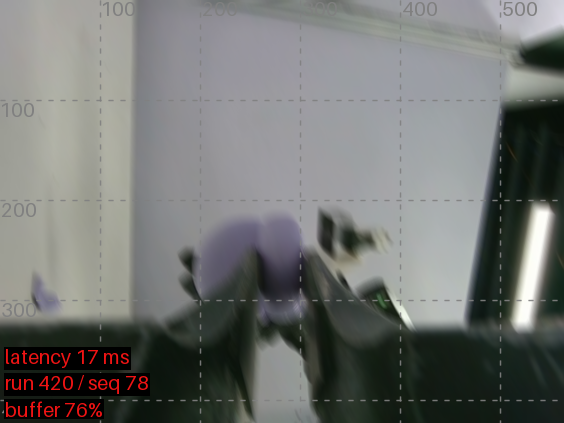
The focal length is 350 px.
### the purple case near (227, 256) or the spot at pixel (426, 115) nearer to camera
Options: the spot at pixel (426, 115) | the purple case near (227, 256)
the purple case near (227, 256)

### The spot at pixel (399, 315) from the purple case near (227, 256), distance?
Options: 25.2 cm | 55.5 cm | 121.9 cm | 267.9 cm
25.2 cm

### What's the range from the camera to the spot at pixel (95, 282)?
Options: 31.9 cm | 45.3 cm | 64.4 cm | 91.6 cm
45.3 cm

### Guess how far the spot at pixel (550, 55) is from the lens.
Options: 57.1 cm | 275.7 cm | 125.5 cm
125.5 cm

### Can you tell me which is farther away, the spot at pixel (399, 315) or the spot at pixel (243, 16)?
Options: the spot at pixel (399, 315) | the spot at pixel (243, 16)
the spot at pixel (243, 16)

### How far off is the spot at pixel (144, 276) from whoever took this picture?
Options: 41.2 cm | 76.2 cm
76.2 cm

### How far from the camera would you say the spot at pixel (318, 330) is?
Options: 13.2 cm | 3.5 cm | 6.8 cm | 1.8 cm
6.8 cm

